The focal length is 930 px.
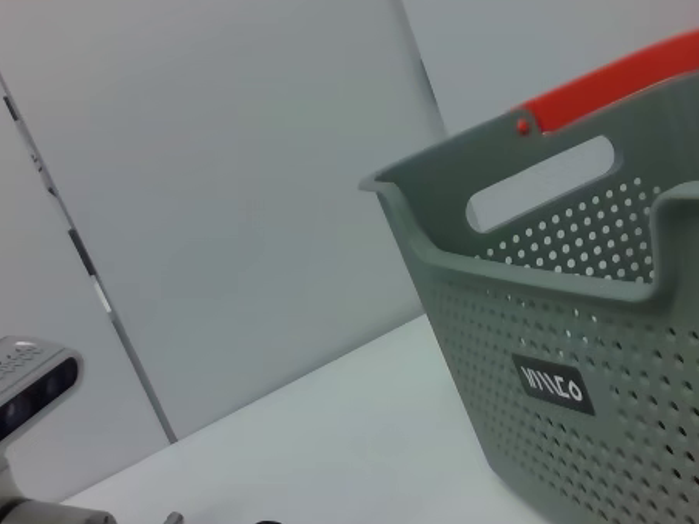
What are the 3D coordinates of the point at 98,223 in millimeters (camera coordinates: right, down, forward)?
(-226, -35, 846)

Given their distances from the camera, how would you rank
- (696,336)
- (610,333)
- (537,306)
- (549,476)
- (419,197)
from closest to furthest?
(696,336), (610,333), (537,306), (549,476), (419,197)

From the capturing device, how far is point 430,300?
20.19 inches

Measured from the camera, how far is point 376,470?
0.656m

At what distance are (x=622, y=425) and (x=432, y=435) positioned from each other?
31.0cm

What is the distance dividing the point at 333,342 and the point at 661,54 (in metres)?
0.445

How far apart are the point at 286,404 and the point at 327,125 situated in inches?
10.59

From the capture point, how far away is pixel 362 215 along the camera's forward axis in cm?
92.8

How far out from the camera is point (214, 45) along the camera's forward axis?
2.821 ft

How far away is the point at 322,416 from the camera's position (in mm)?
797

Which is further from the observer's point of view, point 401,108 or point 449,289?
point 401,108

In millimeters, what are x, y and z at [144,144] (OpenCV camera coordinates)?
(-185, -106, 850)

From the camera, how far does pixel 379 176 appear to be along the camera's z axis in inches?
21.64

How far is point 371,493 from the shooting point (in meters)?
0.625

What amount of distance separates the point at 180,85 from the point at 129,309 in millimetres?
211

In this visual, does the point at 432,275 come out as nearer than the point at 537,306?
No

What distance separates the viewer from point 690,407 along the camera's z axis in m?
0.329

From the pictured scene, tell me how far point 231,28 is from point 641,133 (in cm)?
41.0

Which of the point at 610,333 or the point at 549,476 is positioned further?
the point at 549,476

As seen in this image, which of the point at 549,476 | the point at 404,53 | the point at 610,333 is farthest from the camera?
the point at 404,53

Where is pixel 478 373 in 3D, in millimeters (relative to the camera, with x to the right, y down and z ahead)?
(69, 60, 499)

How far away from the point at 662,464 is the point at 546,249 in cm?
26.1

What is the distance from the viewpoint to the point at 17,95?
2.661 feet
